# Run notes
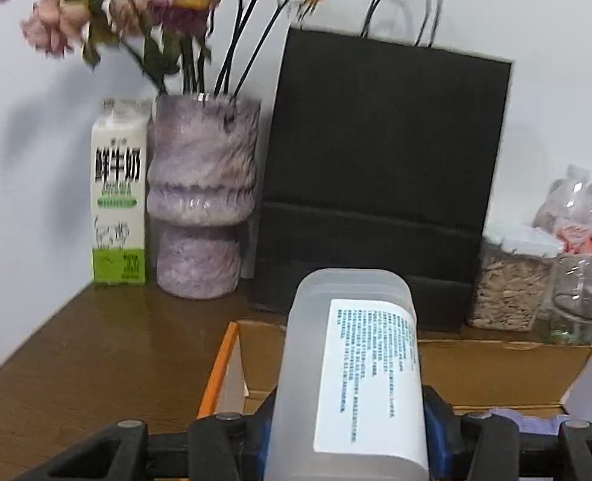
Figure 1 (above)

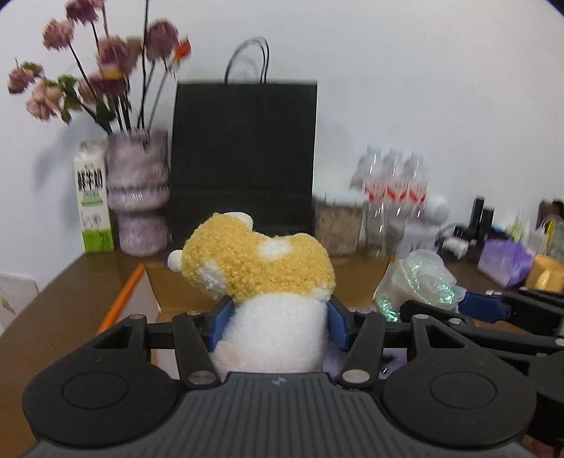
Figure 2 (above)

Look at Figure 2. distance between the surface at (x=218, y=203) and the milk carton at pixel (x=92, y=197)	0.273 m
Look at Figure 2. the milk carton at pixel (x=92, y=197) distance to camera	0.434 m
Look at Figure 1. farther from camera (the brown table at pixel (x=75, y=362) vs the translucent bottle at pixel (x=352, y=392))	the brown table
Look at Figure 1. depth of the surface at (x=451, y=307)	0.509 m
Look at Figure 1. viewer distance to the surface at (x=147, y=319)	0.484 m
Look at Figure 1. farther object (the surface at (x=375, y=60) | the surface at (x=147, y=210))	the surface at (x=147, y=210)
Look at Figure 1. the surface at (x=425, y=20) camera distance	0.533 m
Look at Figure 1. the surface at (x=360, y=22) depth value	0.542 m
